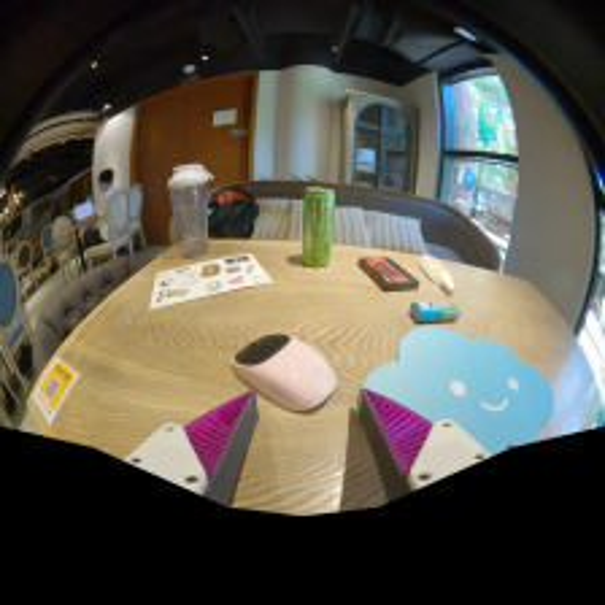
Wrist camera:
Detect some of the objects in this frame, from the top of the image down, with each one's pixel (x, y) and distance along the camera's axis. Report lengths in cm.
1. clear plastic bottle: [187, 187], 40.8 cm
2. white chair: [136, 193], 220.5 cm
3. green beverage can: [320, 203], 39.6 cm
4. black backpack: [230, 212], 129.2 cm
5. white chair: [117, 217], 181.0 cm
6. striped cushion: [271, 222], 126.4 cm
7. striped cushion: [349, 228], 117.0 cm
8. striped cushion: [392, 233], 115.1 cm
9. white plastic tube: [433, 268], 44.3 cm
10. black red box: [387, 274], 41.5 cm
11. white sticker sheet: [217, 276], 41.8 cm
12. blue battery: [419, 311], 30.5 cm
13. pink computer mouse: [290, 371], 20.0 cm

